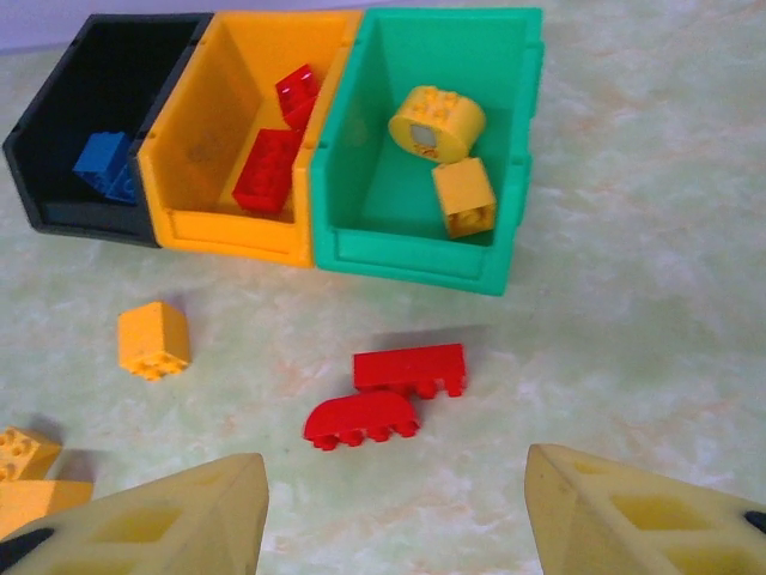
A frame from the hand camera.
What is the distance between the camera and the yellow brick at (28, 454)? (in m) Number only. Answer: 0.294
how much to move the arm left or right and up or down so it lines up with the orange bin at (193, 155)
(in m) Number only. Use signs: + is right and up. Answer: -0.142, 0.019
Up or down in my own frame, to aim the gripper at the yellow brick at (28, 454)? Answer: down
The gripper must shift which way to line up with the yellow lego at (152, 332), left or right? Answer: left
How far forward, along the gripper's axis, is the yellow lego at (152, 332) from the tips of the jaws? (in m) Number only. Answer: 0.192
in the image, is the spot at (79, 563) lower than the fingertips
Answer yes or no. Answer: Yes.
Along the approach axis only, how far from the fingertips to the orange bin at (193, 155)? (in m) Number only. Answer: 0.277
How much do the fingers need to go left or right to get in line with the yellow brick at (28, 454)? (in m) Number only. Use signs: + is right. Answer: -0.230
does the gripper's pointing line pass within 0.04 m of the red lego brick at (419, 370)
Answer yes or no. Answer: No.
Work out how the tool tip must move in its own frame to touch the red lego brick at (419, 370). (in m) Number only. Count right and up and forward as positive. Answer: 0.017, -0.079, 0.148
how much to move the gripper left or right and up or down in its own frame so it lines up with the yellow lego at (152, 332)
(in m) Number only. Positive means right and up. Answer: -0.153, -0.080
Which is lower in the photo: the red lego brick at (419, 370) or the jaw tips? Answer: The jaw tips.
